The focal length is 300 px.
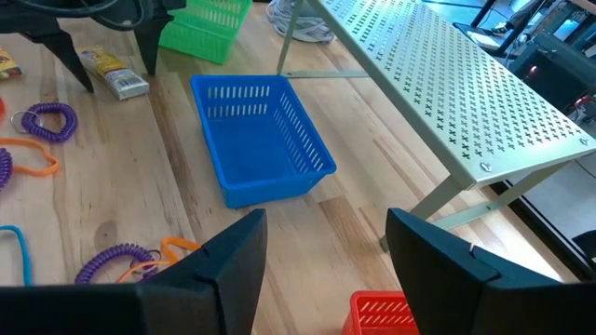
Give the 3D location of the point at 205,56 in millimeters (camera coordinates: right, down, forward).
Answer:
(-145, -162, 439)

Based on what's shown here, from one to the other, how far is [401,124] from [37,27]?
453 mm

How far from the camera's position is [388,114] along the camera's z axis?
19.20 inches

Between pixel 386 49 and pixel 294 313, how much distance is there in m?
0.271

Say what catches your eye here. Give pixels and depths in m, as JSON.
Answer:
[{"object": "blue basket", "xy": [259, 135], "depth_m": 0.373}, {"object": "perforated shelf", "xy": [438, 88], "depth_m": 0.292}]

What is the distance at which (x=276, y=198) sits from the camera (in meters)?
0.314

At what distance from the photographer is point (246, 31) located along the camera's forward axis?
0.533 meters

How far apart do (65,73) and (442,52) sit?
0.446 meters

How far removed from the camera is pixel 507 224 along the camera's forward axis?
0.400 meters

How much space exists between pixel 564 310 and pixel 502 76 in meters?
0.396

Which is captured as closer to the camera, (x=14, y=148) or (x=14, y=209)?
(x=14, y=209)

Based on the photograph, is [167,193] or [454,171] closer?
[454,171]

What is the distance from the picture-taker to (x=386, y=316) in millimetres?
251

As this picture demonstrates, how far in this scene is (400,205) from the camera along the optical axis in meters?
0.369

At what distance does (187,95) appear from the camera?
1.267 ft

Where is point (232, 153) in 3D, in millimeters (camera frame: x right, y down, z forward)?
(-83, -16, 345)

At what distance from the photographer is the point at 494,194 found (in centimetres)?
43.2

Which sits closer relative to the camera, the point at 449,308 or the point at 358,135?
the point at 449,308
